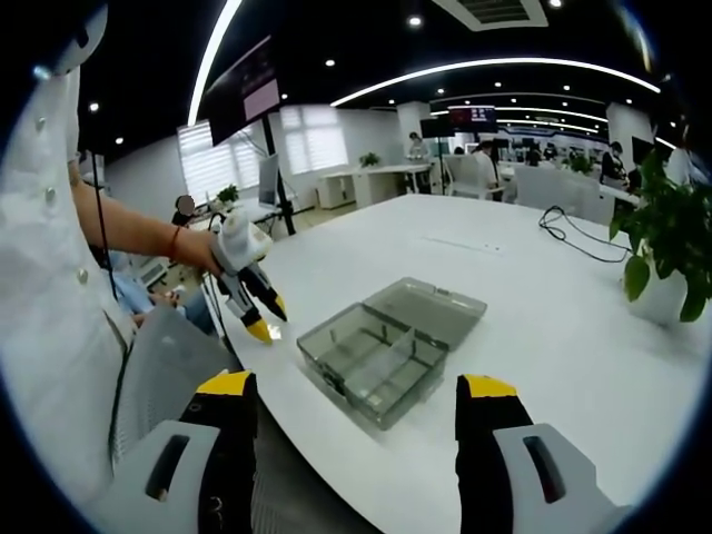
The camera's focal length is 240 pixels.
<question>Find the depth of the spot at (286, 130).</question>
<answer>~15.0 feet</answer>
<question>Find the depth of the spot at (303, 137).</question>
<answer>~15.8 feet</answer>
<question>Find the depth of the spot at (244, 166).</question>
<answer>~14.2 feet</answer>
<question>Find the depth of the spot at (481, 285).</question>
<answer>~1.4 feet</answer>
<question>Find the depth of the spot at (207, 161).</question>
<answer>~12.6 feet</answer>
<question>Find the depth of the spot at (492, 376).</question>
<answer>~0.8 feet</answer>
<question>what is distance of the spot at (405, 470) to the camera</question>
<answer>~0.5 feet</answer>
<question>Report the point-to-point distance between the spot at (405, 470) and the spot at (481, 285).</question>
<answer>~1.2 feet</answer>
